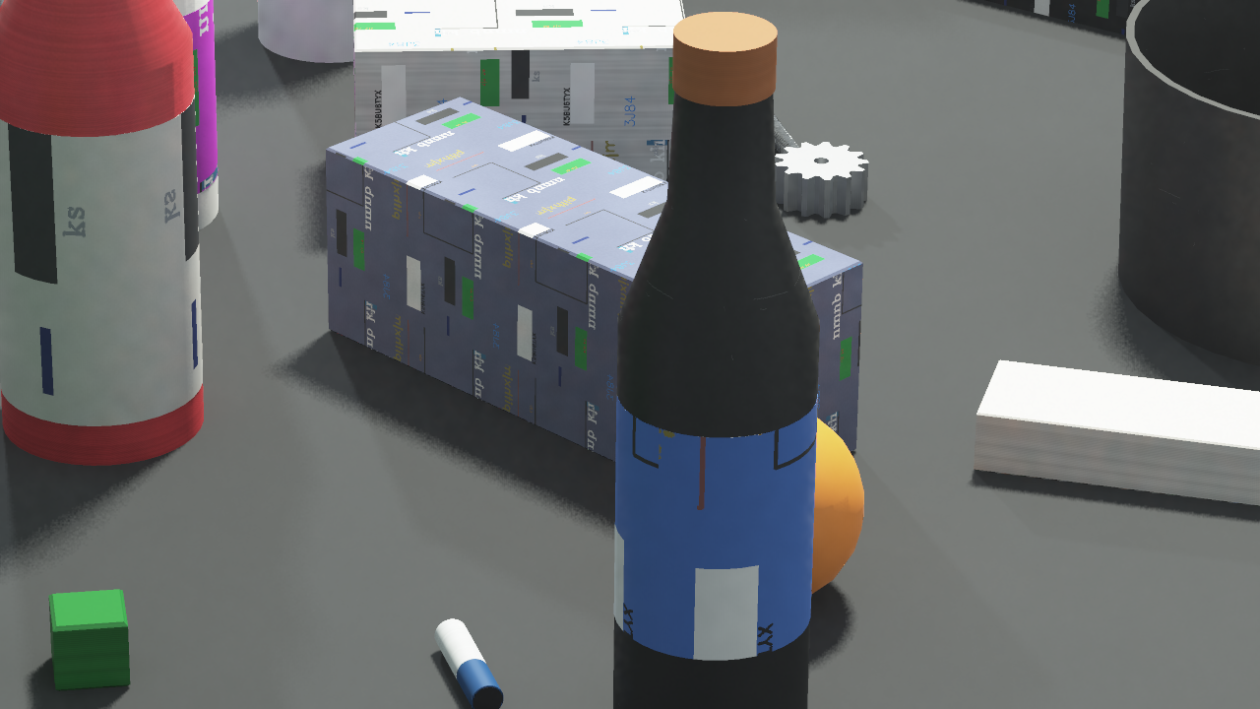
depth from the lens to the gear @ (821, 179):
6 feet
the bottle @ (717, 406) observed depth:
5 feet
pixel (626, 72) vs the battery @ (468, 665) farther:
Pixel (626, 72)
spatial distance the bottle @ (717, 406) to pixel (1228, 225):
1 foot
